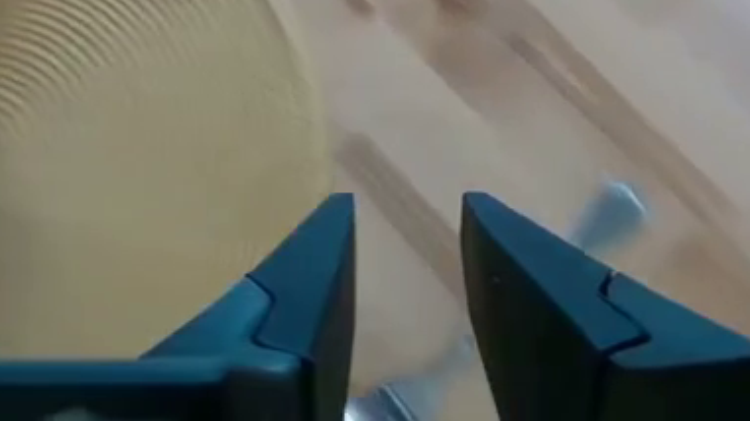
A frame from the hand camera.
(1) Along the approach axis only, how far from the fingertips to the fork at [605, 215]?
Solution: Something like 0.15 m.
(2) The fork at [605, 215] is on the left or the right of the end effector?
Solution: It's right for the fork at [605, 215].
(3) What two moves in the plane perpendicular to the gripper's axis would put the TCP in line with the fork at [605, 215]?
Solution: You'd move 0.09 m to the right and 0.08 m down.
